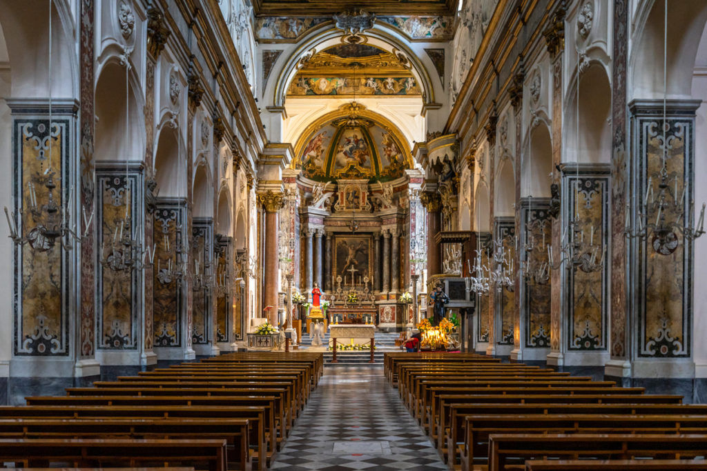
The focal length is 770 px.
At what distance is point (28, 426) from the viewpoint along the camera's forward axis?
17.4ft

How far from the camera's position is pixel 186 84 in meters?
16.0

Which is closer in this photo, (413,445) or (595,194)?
(413,445)

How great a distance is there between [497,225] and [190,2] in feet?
27.8

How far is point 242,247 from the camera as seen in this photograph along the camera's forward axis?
83.8ft

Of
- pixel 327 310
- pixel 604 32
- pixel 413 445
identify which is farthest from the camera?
pixel 327 310

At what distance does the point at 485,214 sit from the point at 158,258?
33.4ft

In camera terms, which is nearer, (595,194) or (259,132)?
(595,194)

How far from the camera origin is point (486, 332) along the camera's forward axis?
20500 mm

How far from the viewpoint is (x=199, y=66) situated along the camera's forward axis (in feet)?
56.2

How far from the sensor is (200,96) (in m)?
16.8

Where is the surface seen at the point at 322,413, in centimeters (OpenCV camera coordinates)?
(-47, 265, 1152)

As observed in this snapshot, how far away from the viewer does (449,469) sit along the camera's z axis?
7039 millimetres

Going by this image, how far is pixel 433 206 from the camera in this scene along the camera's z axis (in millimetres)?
28625

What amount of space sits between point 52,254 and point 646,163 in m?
6.84

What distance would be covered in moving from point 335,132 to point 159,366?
80.9 ft

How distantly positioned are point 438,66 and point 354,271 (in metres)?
14.8

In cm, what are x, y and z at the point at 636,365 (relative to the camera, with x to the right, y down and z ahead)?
(328, 151, 896)

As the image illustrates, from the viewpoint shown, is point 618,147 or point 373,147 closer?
point 618,147

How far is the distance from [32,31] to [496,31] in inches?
459

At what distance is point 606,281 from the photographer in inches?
482

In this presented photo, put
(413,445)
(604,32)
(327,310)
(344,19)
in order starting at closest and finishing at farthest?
1. (413,445)
2. (604,32)
3. (344,19)
4. (327,310)

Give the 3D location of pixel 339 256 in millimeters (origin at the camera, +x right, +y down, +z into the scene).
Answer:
(-738, 1116, 40312)
